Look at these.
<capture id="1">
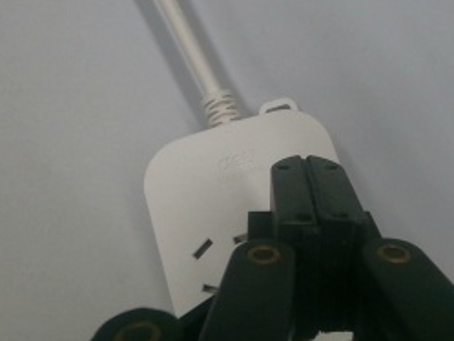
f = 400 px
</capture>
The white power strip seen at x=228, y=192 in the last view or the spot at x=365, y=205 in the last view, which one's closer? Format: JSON {"value": "white power strip seen at x=228, y=192 in the last view"}
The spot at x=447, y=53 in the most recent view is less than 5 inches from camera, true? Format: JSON {"value": false}
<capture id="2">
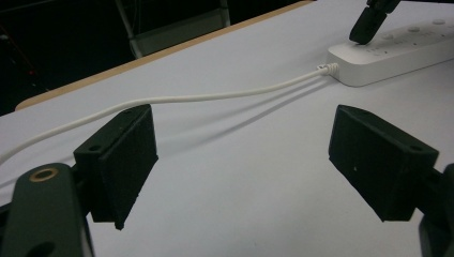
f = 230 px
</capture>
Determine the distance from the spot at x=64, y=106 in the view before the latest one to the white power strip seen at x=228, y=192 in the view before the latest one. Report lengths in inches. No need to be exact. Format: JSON {"value_in": 4}
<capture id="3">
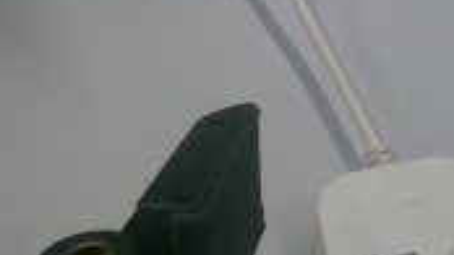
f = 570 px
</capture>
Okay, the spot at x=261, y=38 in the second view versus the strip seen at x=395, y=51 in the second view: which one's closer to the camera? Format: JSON {"value": "strip seen at x=395, y=51 in the second view"}
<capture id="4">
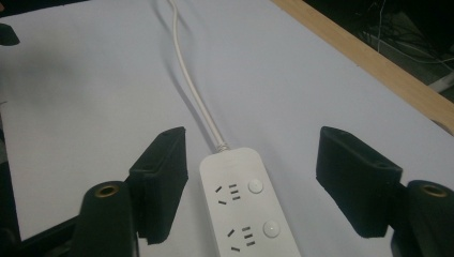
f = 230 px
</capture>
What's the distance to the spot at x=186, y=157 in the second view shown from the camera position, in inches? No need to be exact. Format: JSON {"value_in": 9}
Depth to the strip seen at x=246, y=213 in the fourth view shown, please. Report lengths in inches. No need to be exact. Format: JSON {"value_in": 8}
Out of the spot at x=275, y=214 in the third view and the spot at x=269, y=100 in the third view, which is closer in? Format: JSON {"value": "spot at x=275, y=214 in the third view"}
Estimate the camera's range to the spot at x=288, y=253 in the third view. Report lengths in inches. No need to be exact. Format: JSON {"value_in": 9}
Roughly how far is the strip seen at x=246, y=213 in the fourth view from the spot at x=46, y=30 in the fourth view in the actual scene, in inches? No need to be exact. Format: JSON {"value_in": 17}
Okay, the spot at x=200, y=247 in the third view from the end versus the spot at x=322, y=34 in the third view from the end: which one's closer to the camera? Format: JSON {"value": "spot at x=200, y=247 in the third view from the end"}
